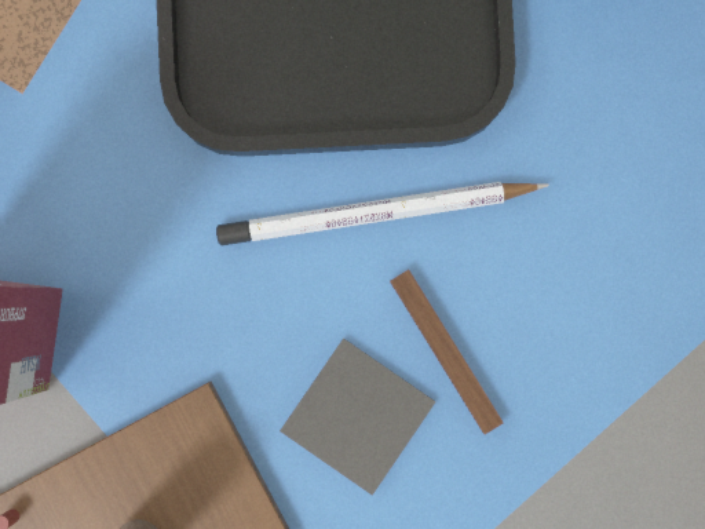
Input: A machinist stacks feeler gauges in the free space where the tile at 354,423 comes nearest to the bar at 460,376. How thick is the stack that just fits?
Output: 10 mm
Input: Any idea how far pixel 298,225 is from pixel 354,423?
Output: 86 mm
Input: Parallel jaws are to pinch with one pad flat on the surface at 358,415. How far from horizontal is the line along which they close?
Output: 90 deg
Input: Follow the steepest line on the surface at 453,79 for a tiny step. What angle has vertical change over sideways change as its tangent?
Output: 0 deg
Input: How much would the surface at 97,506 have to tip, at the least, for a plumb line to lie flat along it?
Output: 90 deg
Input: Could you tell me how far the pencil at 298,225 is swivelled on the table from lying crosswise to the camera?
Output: 9 deg
